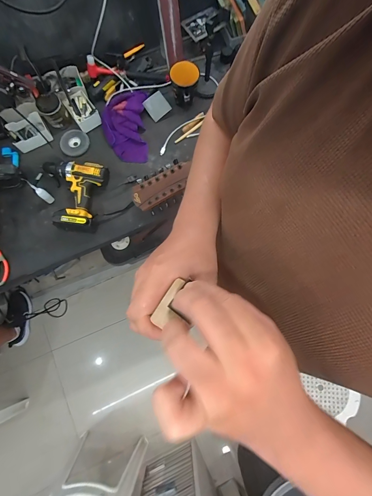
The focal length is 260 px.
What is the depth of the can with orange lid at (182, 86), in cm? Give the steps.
Edge pixels: (182, 60), (182, 106)
Physical size ≈ 14.5 cm
Size in the image = 106 - 60 = 46 px
Distance = focal length * physical size / size in the image = 260 * 14.5 / 46 = 82.0 cm
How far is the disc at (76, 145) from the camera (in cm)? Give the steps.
Edge pixels: (59, 143), (90, 143)
Physical size ≈ 9.9 cm
Size in the image = 90 - 59 = 31 px
Distance = focal length * physical size / size in the image = 260 * 9.9 / 31 = 83.0 cm
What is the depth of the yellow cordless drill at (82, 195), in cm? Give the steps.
Edge pixels: (73, 160), (73, 230)
Physical size ≈ 20.5 cm
Size in the image = 230 - 160 = 70 px
Distance = focal length * physical size / size in the image = 260 * 20.5 / 70 = 76.1 cm
